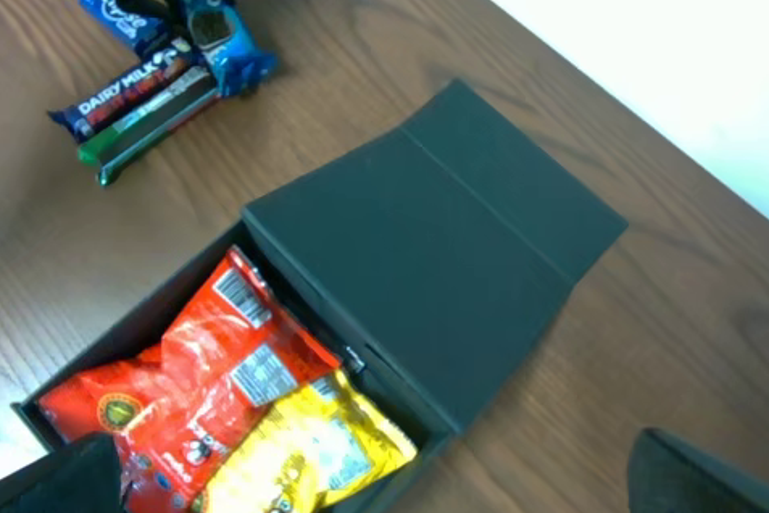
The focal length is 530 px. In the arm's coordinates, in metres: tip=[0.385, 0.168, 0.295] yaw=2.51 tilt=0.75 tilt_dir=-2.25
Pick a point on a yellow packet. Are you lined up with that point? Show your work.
Yellow packet: pixel (326, 446)
Where the gripper would land, going straight down: (350, 457)
Error right in the picture ≈ -0.017 m
Error up in the picture ≈ 0.008 m
Picture right, in the arm's axes = (cos(yaw), sin(yaw)) = (cos(2.51), sin(2.51)) = (-0.807, 0.590)
Picture up, in the arm's axes = (-sin(yaw), cos(yaw)) = (-0.590, -0.807)
Move = error right · picture right + error up · picture up = -0.017 · (-0.807, 0.590) + 0.008 · (-0.590, -0.807) = (0.009, -0.016) m
Target = tip + move = (0.385, 0.168) + (0.009, -0.016) = (0.394, 0.152) m
Length of the move = √(0.009² + (-0.016)²) = 0.018 m
Lined up (within 0.02 m)? 0.018 < 0.02, so yes
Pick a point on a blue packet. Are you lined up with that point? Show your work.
Blue packet: pixel (239, 63)
Where the gripper would land, going straight down: (350, 457)
Error right in the picture ≈ -0.096 m
Error up in the picture ≈ 0.306 m
Picture right, in the arm's axes = (cos(yaw), sin(yaw)) = (cos(2.51), sin(2.51)) = (-0.807, 0.590)
Picture up, in the arm's axes = (-sin(yaw), cos(yaw)) = (-0.590, -0.807)
Move = error right · picture right + error up · picture up = -0.096 · (-0.807, 0.590) + 0.306 · (-0.590, -0.807) = (-0.103, -0.304) m
Target = tip + move = (0.385, 0.168) + (-0.103, -0.304) = (0.282, -0.136) m
Length of the move = √((-0.103)² + (-0.304)²) = 0.321 m
Lined up (within 0.02 m)? 0.321 ≥ 0.02, so no
